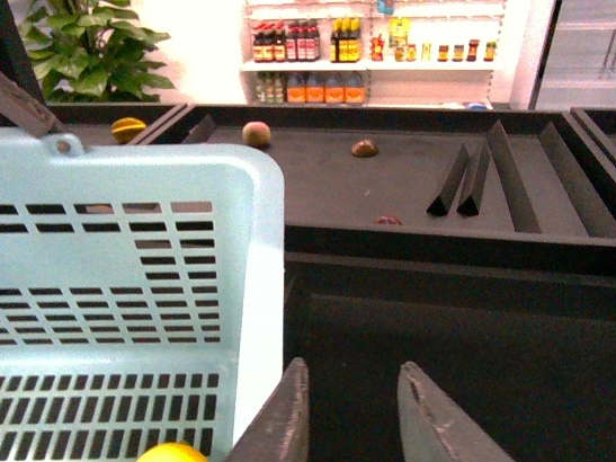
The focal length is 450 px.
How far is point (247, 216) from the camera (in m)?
0.274
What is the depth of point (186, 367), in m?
0.378
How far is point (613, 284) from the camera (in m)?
0.682
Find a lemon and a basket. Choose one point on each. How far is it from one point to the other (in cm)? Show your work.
Lemon: at (128, 126), depth ≈ 141.8 cm
Basket: at (118, 281), depth ≈ 32.0 cm
Offset across the image ≈ 65.9 cm
Depth offset = 141.8 − 32.0 = 109.8 cm
Total distance = √(offset across the image² + depth offset²) = √(65.9² + 109.8²) = 128.1 cm
